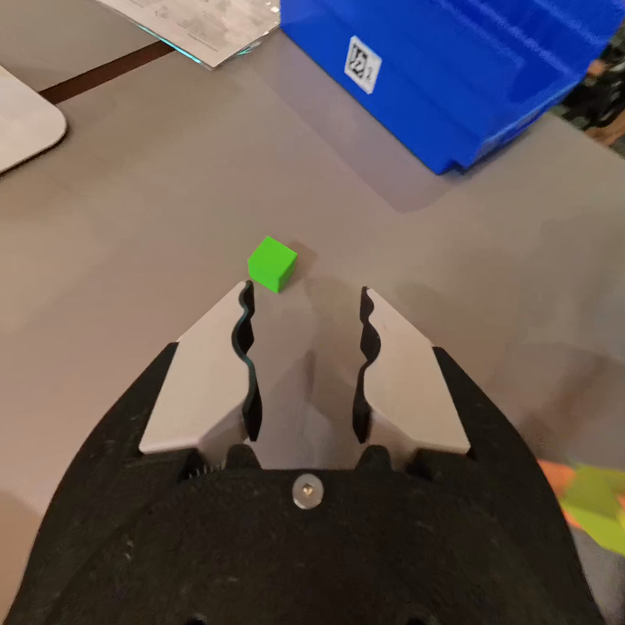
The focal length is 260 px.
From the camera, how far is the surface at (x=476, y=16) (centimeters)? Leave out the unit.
31.7
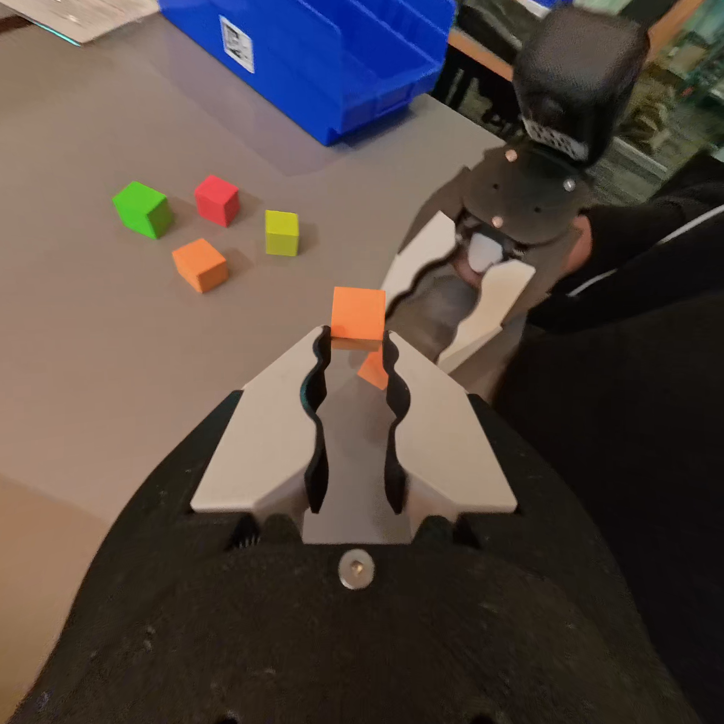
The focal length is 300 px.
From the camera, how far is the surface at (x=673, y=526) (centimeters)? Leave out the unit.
13.8
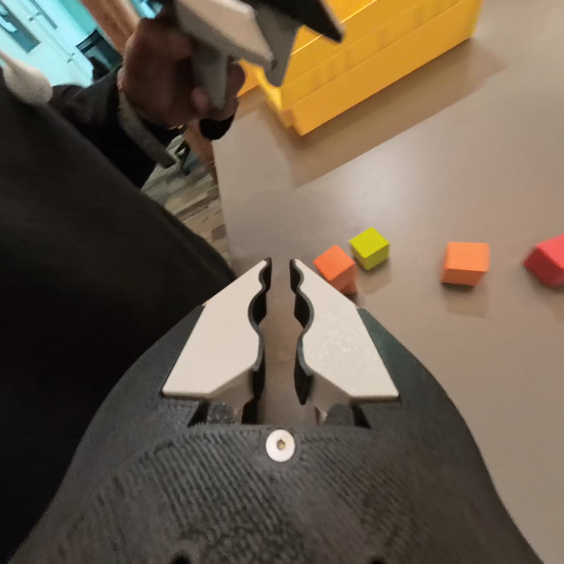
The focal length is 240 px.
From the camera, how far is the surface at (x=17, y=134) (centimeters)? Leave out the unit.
14.2
